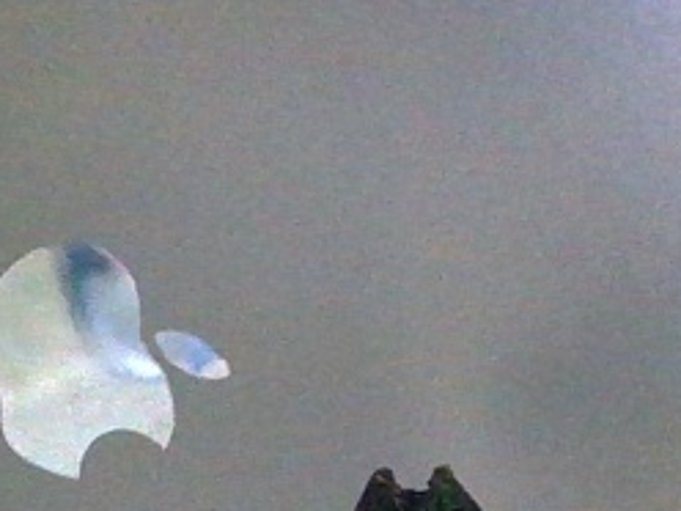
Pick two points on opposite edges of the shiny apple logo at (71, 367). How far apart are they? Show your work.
Physical size ≈ 2.9 cm
Opposite edges: (33, 253), (95, 438)
Size in pixels = sqrt((95 - 33)^2 + (438 - 253)^2) = 195 px
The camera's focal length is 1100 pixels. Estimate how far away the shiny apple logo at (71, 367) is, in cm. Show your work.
Distance from the camera = focal length * physical size / size in pixels = 1100 * 2.9 / 195 = 16.4 cm
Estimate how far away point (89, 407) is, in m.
0.162
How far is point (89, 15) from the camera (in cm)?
14.9
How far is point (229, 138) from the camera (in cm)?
14.3
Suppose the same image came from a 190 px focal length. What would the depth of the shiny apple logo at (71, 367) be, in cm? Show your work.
Distance from the camera = focal length * physical size / size in pixels = 190 * 2.9 / 195 = 2.8 cm
